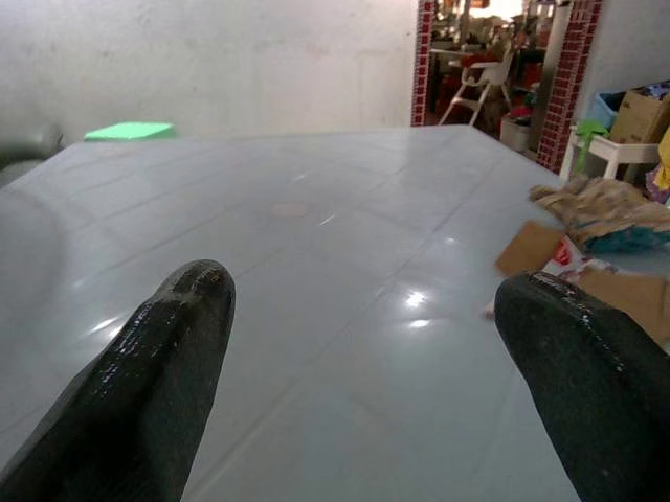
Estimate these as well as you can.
[request] Answer this for the image: point 337,451 closer to the camera than point 545,277? True or false?
[reply] False
[request] What distance separates point 545,268 from the camera?
[reply] Around 34.9 centimeters
[request] Which is the closer of the two, point 581,315 or point 499,208?
[reply] Point 581,315
[request] How far is it from point 581,315 over to point 499,208?
[reply] Around 41.7 centimeters
[request] Range to point 430,173?
[reply] Around 58.0 centimeters
[request] In three-dimensional space, how far apart are point 492,197 and point 545,277?
[reply] Around 43.1 centimeters
[request] Along the viewing direction, how far away is point 492,197?
[reply] Around 49.6 centimeters
